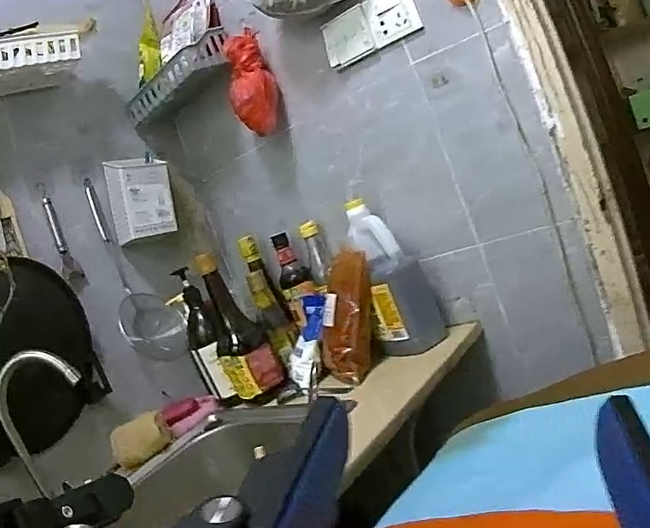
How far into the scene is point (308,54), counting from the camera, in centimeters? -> Point (308,54) sits about 85.4 cm away.
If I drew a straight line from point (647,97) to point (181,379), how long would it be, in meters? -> Around 1.627 m.
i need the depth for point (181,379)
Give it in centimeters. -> 100.0 cm from the camera.
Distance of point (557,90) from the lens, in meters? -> Point (557,90) sits about 0.645 m away.
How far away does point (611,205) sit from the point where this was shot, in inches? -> I'd estimate 26.1 in.
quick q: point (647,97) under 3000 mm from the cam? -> Yes
